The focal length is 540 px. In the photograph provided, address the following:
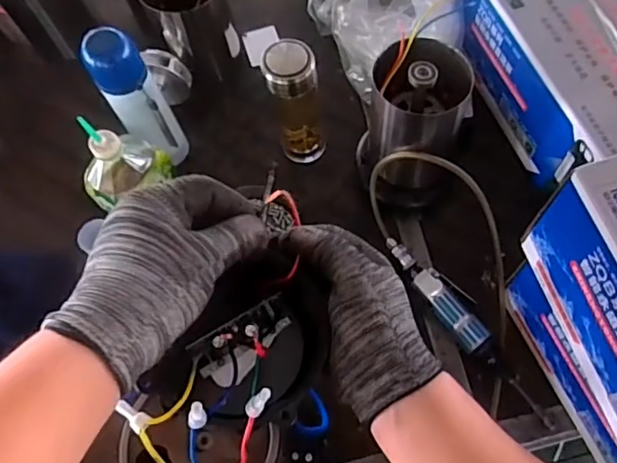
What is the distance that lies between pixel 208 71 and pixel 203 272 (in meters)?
0.645

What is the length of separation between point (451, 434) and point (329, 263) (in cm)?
14.0

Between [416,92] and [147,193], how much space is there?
43.9cm

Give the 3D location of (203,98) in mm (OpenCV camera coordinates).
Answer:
(-168, -217, 916)

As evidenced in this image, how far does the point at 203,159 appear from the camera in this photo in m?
0.885

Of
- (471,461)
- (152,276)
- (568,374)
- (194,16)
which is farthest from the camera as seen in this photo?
(194,16)

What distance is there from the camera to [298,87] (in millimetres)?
704

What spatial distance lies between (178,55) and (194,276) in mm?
632

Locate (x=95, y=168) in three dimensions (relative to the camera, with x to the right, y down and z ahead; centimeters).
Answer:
(-24.8, -7.4, 67.3)

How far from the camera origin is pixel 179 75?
0.858m

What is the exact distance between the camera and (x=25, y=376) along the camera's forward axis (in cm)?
28.8

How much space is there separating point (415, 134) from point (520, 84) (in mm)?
196

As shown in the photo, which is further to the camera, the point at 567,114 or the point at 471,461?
the point at 567,114

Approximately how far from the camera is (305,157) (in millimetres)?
846

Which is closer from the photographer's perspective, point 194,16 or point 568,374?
point 568,374

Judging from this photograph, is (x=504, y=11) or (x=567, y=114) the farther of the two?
(x=504, y=11)

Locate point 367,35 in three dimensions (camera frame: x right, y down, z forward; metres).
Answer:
(0.092, -0.302, 0.830)

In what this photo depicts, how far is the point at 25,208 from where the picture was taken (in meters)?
0.850

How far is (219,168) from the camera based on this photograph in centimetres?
87.3

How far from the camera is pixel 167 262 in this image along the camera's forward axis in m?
0.323

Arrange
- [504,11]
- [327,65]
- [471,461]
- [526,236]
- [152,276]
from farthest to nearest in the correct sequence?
[327,65] → [504,11] → [526,236] → [471,461] → [152,276]

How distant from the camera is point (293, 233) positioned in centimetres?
40.5

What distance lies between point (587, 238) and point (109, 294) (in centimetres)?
36.8
